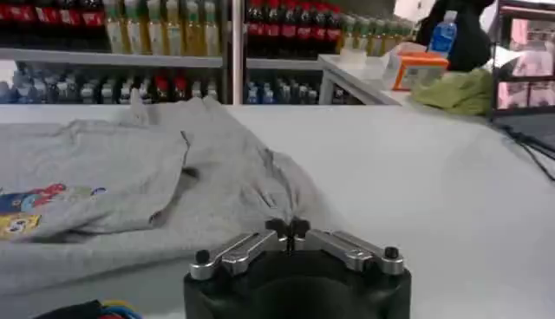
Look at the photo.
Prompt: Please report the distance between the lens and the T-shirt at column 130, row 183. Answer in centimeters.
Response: 29.3

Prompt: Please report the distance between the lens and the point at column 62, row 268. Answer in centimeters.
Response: 20.2

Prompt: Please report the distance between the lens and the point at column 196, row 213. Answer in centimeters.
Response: 26.1

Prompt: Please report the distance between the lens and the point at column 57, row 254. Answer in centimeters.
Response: 20.3

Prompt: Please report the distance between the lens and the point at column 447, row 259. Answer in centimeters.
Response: 27.3

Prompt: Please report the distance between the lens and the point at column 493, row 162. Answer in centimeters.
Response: 46.5

